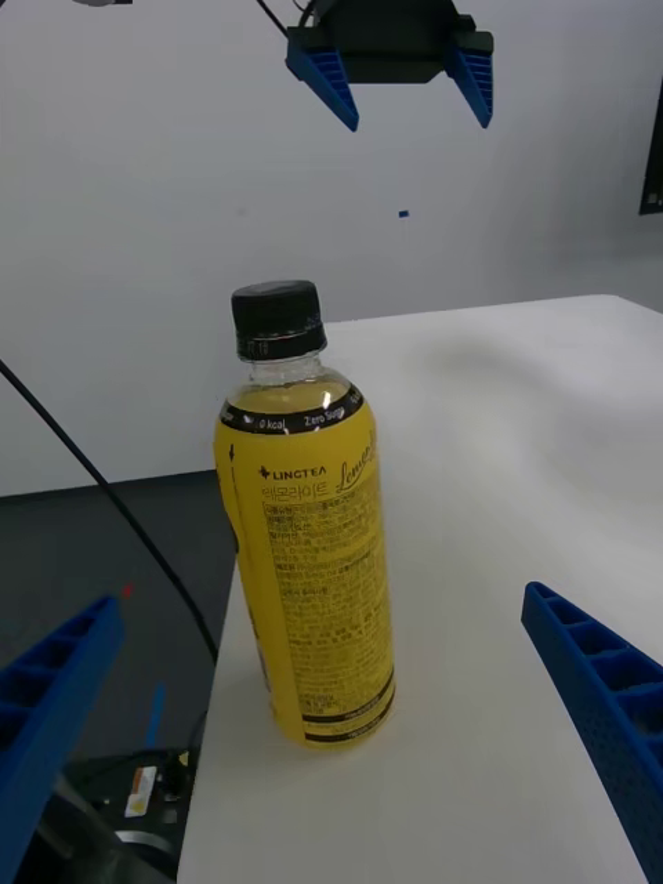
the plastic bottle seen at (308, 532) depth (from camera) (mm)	194
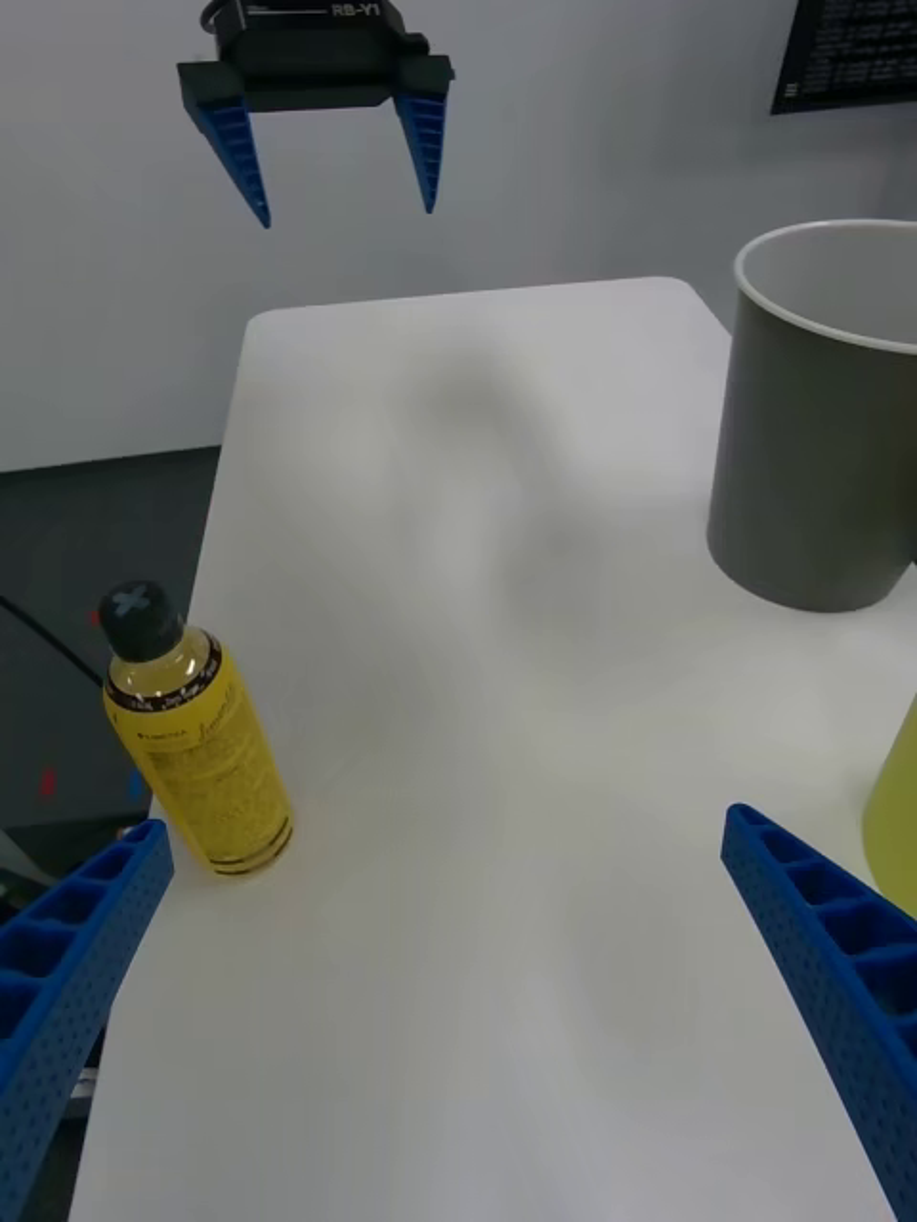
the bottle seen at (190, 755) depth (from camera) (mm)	356
